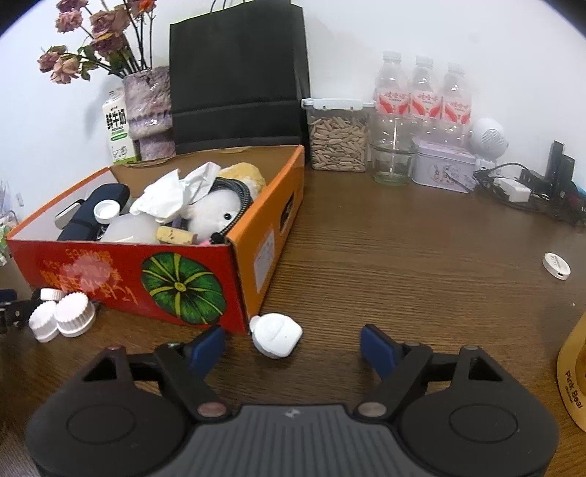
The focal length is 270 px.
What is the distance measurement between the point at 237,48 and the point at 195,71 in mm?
93

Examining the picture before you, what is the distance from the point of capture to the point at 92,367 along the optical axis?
6.6 centimetres

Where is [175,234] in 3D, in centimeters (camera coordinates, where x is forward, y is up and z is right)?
(20.2, 2.4, -9.4)

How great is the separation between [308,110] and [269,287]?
325mm

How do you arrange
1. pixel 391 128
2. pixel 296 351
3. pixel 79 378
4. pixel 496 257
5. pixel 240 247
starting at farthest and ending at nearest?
1. pixel 391 128
2. pixel 496 257
3. pixel 296 351
4. pixel 240 247
5. pixel 79 378

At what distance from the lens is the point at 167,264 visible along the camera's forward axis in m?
0.139

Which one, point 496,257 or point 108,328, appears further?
point 496,257

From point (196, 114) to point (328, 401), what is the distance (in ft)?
1.634

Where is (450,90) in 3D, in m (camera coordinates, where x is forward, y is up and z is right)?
(0.357, 0.316, 0.283)

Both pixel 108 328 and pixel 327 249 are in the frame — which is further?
pixel 327 249

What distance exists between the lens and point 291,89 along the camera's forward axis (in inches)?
14.36

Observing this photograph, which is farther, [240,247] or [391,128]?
[391,128]

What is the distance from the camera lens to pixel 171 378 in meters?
0.068

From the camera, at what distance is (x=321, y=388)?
0.139 metres

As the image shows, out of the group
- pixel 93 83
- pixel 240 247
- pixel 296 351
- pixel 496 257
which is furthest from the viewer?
pixel 93 83

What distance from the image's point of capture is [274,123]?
1.340 feet

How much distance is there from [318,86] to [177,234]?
0.432 m

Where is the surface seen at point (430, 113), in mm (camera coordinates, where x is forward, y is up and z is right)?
(383, 266, 240)

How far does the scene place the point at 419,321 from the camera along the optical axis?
6.78 inches

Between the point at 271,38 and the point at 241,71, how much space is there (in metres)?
0.078

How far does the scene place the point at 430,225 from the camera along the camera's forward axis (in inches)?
11.10

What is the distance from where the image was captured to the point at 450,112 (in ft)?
1.218

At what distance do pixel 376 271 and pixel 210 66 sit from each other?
0.440m
